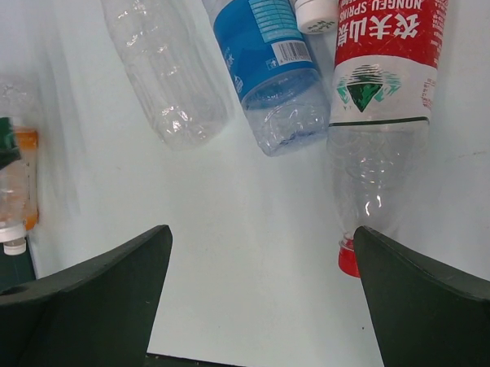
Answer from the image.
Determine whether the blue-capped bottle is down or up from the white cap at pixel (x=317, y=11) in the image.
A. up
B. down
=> B.
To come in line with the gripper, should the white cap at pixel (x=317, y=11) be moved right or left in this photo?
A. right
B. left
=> B.
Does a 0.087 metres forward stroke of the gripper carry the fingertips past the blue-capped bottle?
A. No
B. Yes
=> A.
